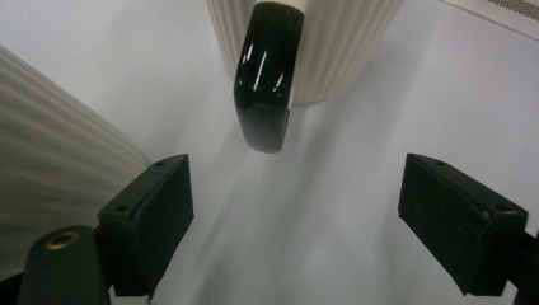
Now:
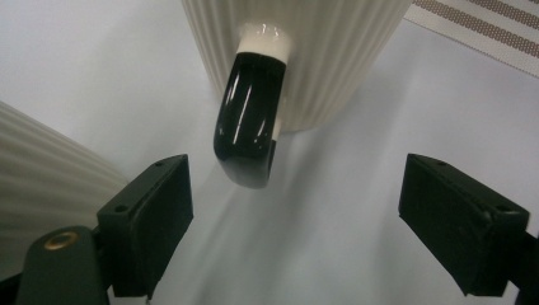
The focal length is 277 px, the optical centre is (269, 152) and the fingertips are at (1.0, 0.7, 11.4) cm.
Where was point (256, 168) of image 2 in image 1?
[274, 118]
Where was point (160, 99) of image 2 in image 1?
[173, 74]
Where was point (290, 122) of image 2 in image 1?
[303, 93]
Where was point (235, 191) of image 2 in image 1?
[242, 173]
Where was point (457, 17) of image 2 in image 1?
out of view
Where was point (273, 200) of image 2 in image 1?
[282, 188]
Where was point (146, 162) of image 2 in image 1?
[161, 135]
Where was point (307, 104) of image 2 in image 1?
[320, 73]
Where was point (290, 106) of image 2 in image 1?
[304, 73]
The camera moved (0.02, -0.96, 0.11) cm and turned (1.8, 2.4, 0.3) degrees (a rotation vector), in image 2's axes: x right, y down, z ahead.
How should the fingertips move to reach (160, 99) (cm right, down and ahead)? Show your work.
In image 1: (173, 74)
Lens distortion: small
Without the rotation = (173, 74) rotated by (-1.8, -2.4, -0.3) degrees = (160, 83)
Shift in y = 83 − 99 = -16 px
Pixels from centre = 83 − 152 = -69 px
Depth = (focal length × move down − pixels from centre × move ahead) / shift = (277 × (-0.96) − (-69) × 0.11) / (-16) = (-265.92 − (-7.59)) / (-16) = -258.33 / (-16) = 16.1 cm
Right of the camera = (x − centre x) × depth / focal length = (160 − 269) × 16.1 / 277 = -6.3 cm
Down from the camera = (y − centre y) × depth / focal length = (99 − 152) × 16.1 / 277 = -3.1 cm
From the fingertips = (right, down, depth) − fingertips = (-6.3, -3.1, 16.1) − (1.0, 0.7, 11.4) = (-7.3, -3.8, 4.7) cm
Is that point where the fingertips would close? no
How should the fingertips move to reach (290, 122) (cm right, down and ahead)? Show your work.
In image 1: (303, 93)
Lens distortion: small
Without the rotation = (303, 93) rotated by (-1.8, -2.4, -0.3) degrees = (291, 102)
Shift in y = 102 − 122 = -20 px
Pixels from centre = 102 − 152 = -50 px
Depth = (focal length × move down − pixels from centre × move ahead) / shift = (277 × (-0.96) − (-50) × 0.11) / (-20) = (-265.92 − (-5.5)) / (-20) = -260.42 / (-20) = 13.0 cm
Right of the camera = (x − centre x) × depth / focal length = (290 − 269) × 13.0 / 277 = 1.0 cm
Down from the camera = (y − centre y) × depth / focal length = (122 − 152) × 13.0 / 277 = -1.4 cm
From the fingertips = (right, down, depth) − fingertips = (1.0, -1.4, 13.0) − (1.0, 0.7, 11.4) = (0.0, -2.1, 1.6) cm
Is that point where the fingertips would close? no
